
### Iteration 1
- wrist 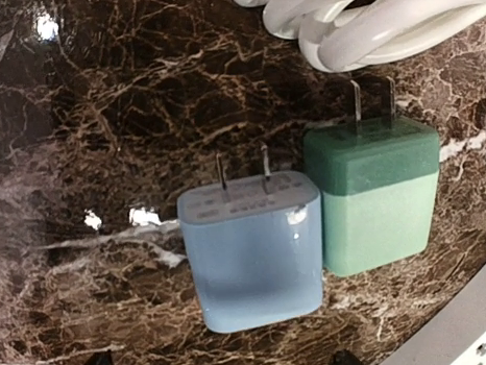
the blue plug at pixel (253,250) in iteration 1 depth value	9.9 cm.
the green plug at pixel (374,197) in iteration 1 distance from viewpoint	10.1 cm.

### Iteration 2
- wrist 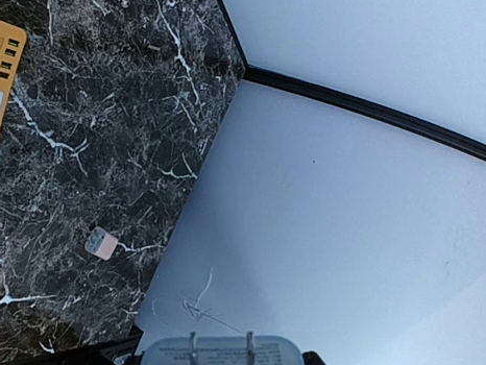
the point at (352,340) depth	72.6 cm.
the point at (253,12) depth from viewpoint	67.1 cm.
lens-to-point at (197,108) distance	70.3 cm.
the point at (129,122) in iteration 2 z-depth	51.5 cm.
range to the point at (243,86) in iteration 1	10.8 cm.
